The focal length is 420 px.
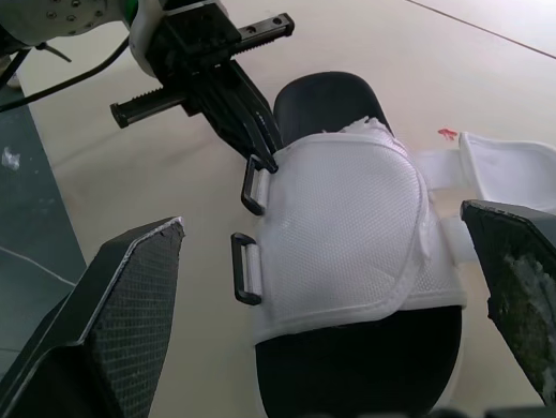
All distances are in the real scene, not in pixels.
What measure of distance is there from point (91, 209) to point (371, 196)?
21.2 cm

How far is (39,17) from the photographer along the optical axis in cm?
25.1

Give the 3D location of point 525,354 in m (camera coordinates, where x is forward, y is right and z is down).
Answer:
(0.074, 0.045, 0.027)

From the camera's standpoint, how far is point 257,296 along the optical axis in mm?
174

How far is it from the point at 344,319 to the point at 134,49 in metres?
0.190

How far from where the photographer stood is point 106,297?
67mm

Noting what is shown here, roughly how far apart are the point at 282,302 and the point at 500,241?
10.2cm

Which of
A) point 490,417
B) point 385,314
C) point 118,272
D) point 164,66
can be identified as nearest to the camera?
point 490,417

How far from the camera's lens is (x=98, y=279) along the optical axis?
0.071m

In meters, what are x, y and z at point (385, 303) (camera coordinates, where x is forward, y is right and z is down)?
(0.143, 0.037, 0.033)

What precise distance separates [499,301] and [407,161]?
0.097 m

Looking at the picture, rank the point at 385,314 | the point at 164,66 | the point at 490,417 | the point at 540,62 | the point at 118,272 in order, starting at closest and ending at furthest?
the point at 490,417 → the point at 118,272 → the point at 385,314 → the point at 164,66 → the point at 540,62

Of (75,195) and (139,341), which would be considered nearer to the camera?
(139,341)

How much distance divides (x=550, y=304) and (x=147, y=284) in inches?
2.83

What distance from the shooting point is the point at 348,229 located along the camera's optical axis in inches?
6.62

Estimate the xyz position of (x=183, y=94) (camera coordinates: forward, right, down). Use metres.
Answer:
(0.236, -0.054, -0.065)

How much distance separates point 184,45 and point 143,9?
0.093ft

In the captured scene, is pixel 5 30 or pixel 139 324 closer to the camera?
pixel 139 324

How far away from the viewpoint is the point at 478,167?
22.8cm

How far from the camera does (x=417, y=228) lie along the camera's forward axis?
0.521 feet

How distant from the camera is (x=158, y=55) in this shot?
230mm

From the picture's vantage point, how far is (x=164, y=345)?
8.8cm

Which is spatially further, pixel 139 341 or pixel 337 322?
pixel 337 322
